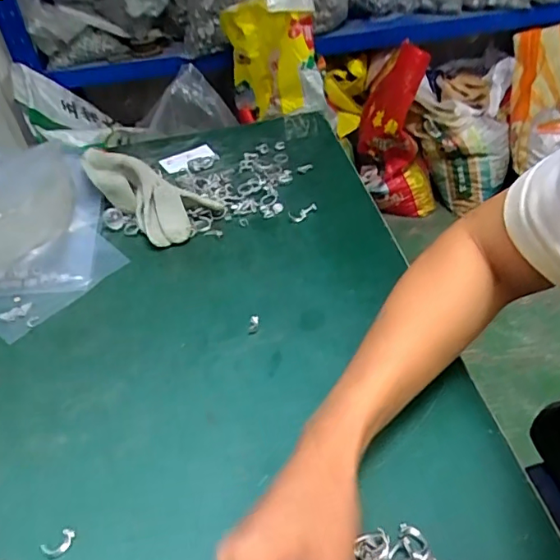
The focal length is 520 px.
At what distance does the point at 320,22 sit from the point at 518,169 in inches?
31.86

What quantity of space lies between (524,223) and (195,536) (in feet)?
0.980

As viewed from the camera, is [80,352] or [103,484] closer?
[103,484]

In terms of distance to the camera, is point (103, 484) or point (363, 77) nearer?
point (103, 484)

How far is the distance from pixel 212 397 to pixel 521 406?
41.24 inches

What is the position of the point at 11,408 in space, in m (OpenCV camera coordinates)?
(-0.229, 0.110, 0.444)

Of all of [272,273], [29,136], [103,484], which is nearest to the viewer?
[103,484]

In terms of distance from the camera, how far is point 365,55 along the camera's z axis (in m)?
1.776

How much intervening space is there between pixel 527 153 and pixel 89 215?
146.5cm

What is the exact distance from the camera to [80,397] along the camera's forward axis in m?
0.439

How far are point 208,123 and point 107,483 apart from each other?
1.511 m

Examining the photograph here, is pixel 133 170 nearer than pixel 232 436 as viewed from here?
No

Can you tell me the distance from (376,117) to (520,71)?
0.572 metres

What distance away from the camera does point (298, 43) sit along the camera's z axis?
1531 millimetres

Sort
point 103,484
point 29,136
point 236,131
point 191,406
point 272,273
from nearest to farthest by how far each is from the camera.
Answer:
point 103,484, point 191,406, point 272,273, point 236,131, point 29,136

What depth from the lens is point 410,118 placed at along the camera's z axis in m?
1.681

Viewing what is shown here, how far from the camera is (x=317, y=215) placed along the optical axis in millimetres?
612

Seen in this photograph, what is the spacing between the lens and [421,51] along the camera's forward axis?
143.3 cm

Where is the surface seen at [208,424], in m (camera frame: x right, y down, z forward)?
(-0.057, 0.115, 0.415)

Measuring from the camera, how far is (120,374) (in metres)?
0.459

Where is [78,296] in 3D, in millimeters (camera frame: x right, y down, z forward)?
(-212, 17, 545)

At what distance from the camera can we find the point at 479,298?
373mm

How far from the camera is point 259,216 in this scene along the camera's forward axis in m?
0.623
